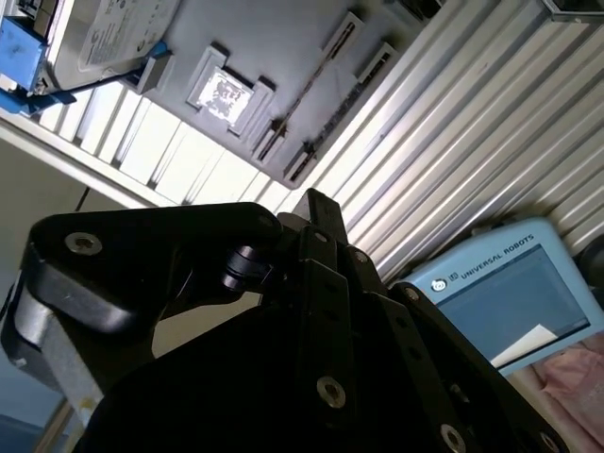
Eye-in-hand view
The depth at point (360, 190) is 384 millimetres.
Of point (241, 188) and point (80, 378), the one nearer the lens is point (80, 378).
Point (360, 190) and point (499, 90) are 153 millimetres apart.
Point (275, 163) has a depth from the camera of 362 millimetres.
Relative to the camera, point (123, 121) sits at a depth of 350 millimetres.
Measured point to point, point (241, 188) and point (123, 121) are 127 millimetres apart.
As the crow flies, point (80, 378) to point (275, 163) is 308 millimetres.
Comparing how far point (115, 246) and point (499, 90) are from the camera, the nearer is point (115, 246).
